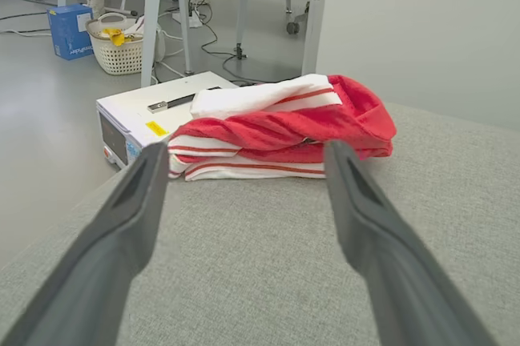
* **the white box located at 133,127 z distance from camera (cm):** 76.0
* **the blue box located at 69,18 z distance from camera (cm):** 140.9
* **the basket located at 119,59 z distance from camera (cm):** 130.4
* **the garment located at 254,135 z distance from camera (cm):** 30.6
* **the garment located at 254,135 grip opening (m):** 0.079
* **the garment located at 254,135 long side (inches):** 6.9
